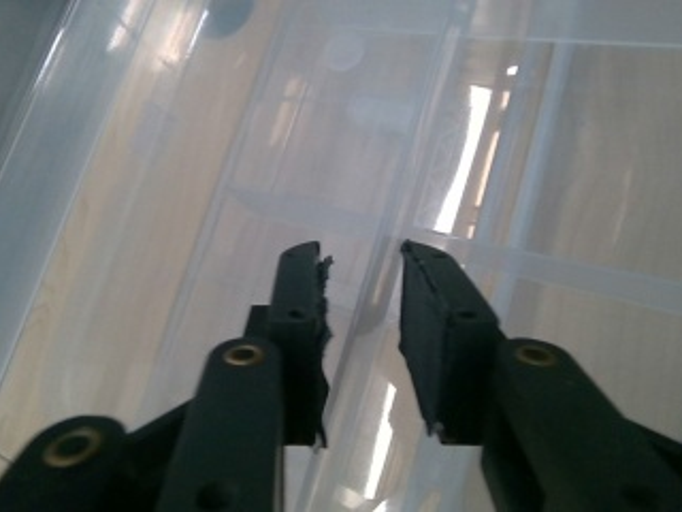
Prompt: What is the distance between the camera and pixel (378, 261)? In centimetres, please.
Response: about 26.9 cm

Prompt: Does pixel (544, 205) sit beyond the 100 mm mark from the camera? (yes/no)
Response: yes

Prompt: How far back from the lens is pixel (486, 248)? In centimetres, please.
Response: about 25.5 cm

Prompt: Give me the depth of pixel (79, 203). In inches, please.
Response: about 13.5 in

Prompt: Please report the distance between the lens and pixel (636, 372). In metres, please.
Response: about 0.223 m

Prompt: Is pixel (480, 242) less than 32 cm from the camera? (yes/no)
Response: yes

